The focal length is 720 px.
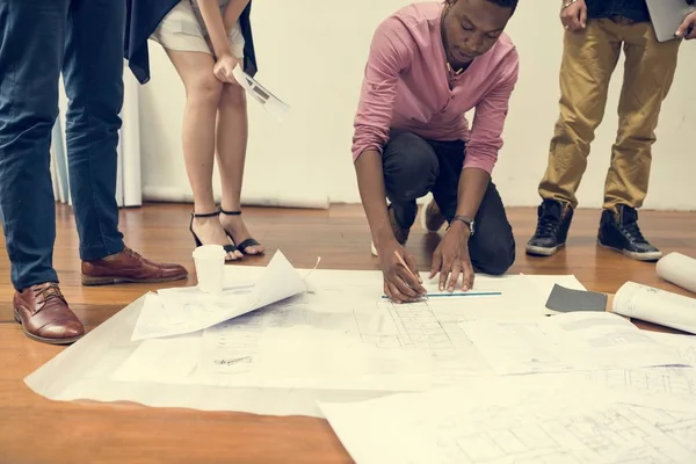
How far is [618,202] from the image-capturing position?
6.47 feet

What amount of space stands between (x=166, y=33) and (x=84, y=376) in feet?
2.93

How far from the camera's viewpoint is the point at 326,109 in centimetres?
252

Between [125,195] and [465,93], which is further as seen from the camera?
[125,195]

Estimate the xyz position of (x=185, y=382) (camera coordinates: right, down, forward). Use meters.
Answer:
(-0.23, 0.21, 1.00)

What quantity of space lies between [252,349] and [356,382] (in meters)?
0.19

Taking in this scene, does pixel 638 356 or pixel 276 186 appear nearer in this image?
pixel 638 356

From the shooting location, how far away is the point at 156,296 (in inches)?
51.5

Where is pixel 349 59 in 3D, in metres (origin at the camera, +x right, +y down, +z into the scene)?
(0.01, -0.60, 2.49)

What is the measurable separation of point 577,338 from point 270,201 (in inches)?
58.5

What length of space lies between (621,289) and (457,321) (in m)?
0.34

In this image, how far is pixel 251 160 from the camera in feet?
8.38

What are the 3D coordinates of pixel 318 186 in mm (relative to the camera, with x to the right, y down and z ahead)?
(-107, -165, 2580)

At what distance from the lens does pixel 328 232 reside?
6.95ft

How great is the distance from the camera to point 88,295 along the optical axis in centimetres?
143

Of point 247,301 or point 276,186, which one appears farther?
point 276,186

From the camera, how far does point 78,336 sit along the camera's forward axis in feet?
3.85

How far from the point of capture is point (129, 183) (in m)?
2.42

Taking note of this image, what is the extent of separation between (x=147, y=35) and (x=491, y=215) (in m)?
0.89

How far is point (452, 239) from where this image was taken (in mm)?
1464

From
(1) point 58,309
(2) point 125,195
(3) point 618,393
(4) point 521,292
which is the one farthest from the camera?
(2) point 125,195

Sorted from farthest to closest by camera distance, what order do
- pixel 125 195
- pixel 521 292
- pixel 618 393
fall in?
pixel 125 195 → pixel 521 292 → pixel 618 393

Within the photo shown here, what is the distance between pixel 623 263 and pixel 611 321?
68cm
